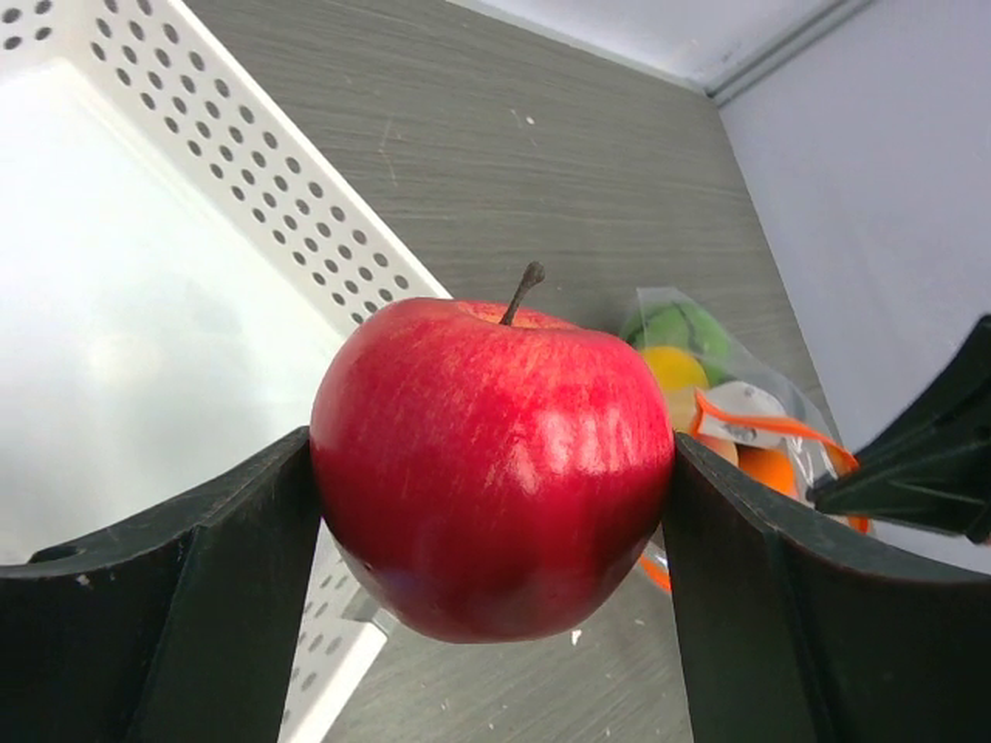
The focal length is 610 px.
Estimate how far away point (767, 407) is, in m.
0.33
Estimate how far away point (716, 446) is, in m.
0.43
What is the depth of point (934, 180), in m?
0.69
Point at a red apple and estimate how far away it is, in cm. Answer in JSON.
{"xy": [493, 455], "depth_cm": 10.1}
